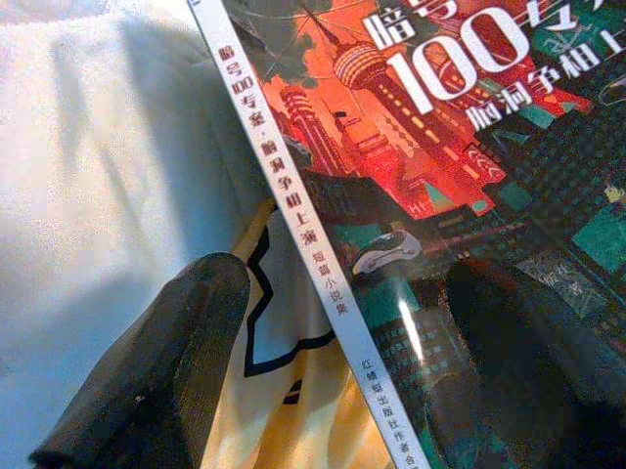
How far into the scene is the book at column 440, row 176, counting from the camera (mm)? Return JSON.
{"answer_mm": 117}
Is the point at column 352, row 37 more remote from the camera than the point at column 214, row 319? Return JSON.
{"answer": true}
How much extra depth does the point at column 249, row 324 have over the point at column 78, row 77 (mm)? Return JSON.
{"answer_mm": 50}
